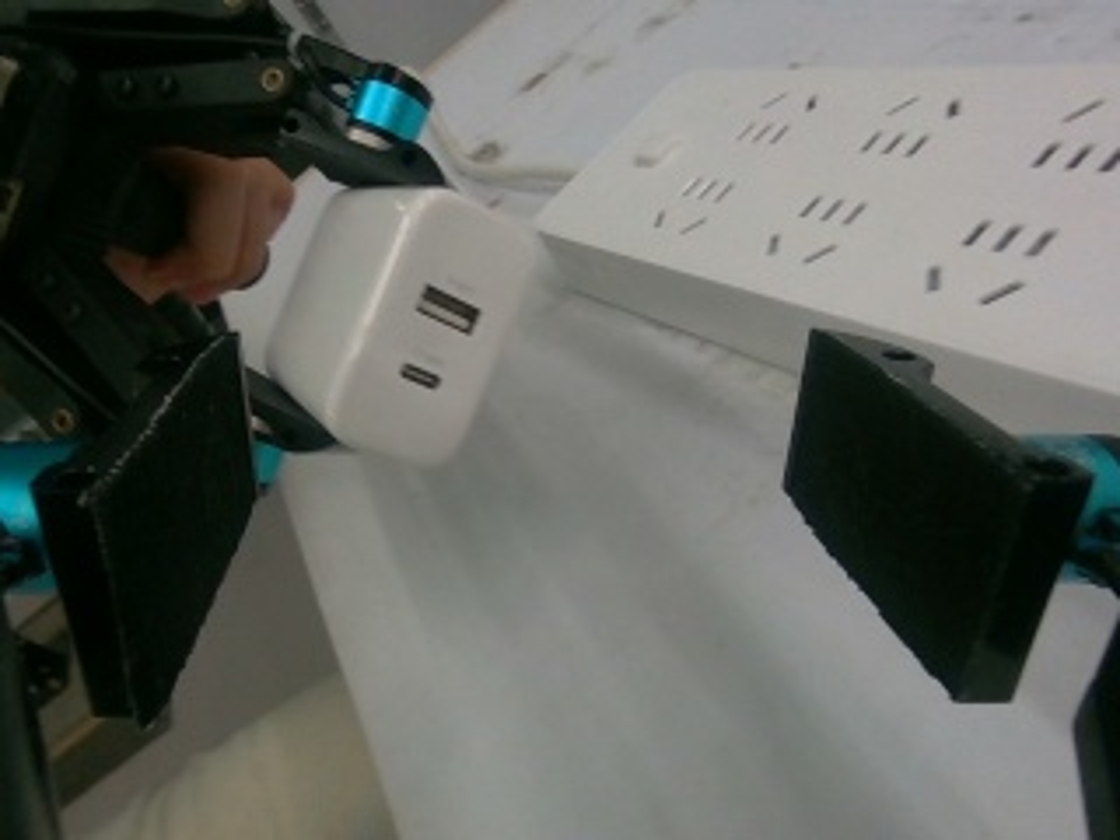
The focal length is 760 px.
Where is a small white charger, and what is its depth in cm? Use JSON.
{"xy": [418, 271], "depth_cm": 13.1}
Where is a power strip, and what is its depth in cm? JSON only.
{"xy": [950, 211], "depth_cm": 17.1}
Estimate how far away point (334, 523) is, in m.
0.27
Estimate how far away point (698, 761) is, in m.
0.16
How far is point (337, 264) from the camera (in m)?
0.15
